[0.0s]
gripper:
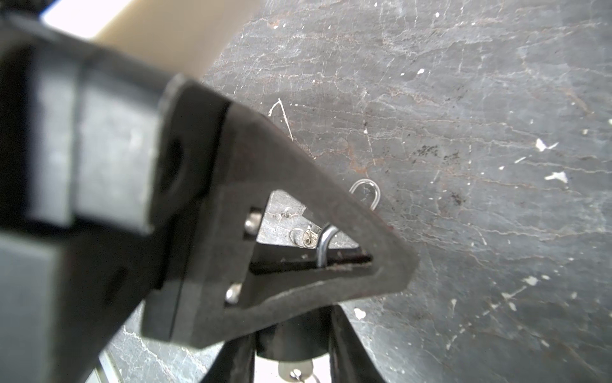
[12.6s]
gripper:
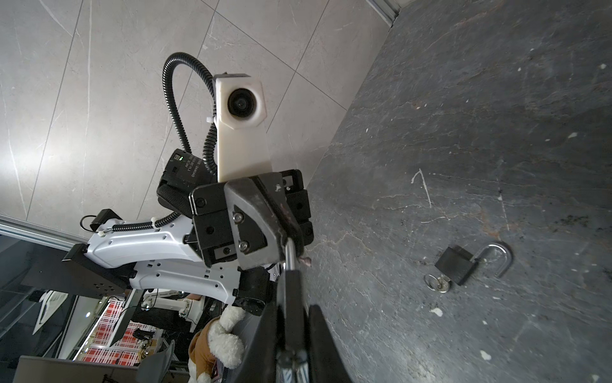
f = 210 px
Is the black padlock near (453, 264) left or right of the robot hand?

right

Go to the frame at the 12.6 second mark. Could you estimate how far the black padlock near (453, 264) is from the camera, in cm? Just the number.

24.8

